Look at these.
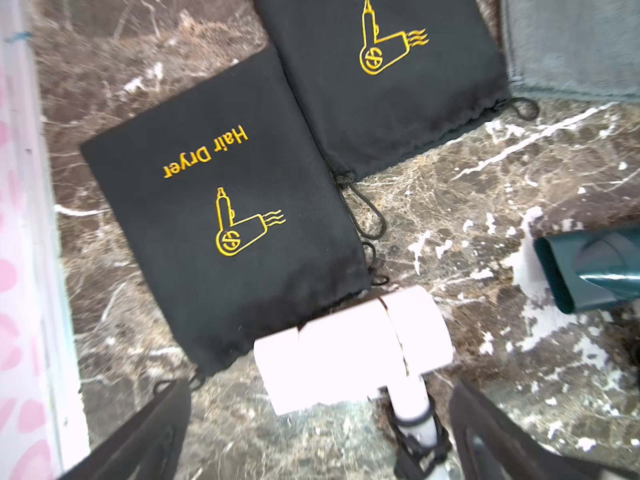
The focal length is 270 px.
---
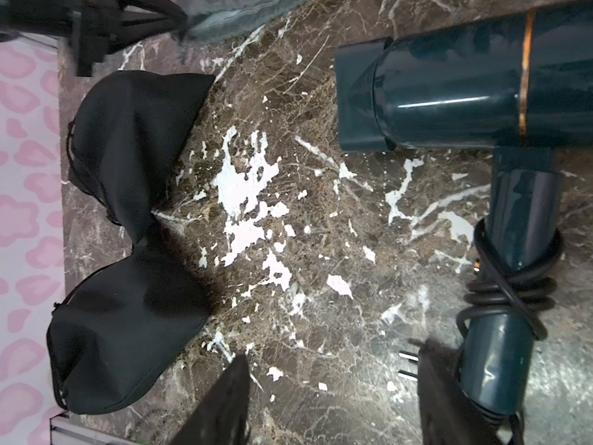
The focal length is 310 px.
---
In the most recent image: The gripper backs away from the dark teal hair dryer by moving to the left.
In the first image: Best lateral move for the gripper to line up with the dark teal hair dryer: right.
